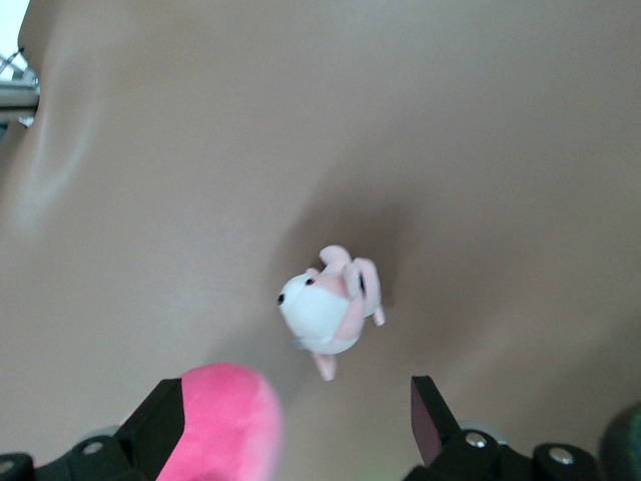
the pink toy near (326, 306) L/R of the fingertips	Right.
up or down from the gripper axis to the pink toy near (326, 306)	Down.
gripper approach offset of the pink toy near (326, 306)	31.1 cm.
